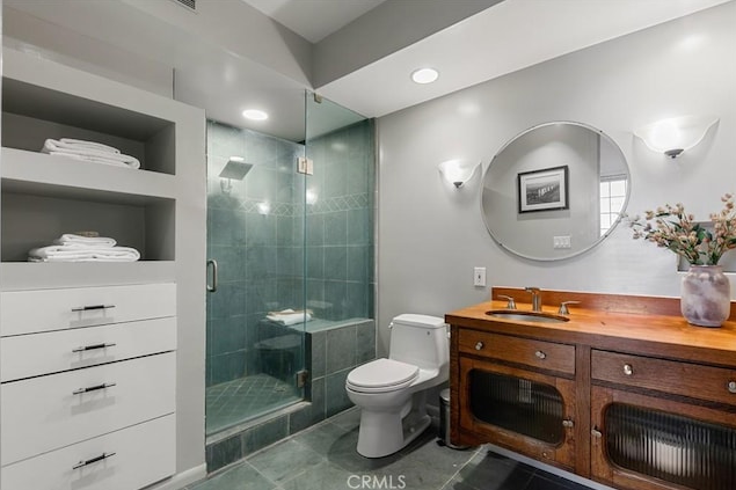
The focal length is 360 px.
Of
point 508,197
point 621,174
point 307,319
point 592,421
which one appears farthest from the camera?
point 307,319

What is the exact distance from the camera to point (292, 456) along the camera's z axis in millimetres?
2054

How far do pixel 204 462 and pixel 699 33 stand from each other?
319cm

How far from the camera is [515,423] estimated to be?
1.62 metres

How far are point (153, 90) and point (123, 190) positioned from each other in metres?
0.60

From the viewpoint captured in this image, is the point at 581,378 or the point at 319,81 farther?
the point at 319,81

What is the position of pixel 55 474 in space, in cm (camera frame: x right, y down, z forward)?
(-126, 93, 144)

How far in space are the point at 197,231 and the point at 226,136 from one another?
1333 mm

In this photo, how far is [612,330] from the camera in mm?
1380

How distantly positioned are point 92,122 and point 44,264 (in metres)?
0.77

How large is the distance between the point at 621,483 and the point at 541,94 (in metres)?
1.89

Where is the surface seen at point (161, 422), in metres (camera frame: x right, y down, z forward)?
(-1.01, 0.86, 1.74)

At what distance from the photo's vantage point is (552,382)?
1460 millimetres

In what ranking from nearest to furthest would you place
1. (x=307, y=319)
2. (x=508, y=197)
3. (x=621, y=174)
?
(x=621, y=174)
(x=508, y=197)
(x=307, y=319)

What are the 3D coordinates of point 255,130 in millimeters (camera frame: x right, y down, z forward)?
(-964, -984, 3050)

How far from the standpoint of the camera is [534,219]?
6.79ft

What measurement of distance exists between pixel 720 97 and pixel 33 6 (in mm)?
2983

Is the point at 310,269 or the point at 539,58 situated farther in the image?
the point at 310,269

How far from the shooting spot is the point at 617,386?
51.5 inches

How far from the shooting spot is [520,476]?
74.1 inches

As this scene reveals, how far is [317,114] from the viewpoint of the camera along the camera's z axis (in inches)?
101

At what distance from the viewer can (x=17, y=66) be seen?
1396 millimetres

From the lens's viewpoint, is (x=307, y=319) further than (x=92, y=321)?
Yes
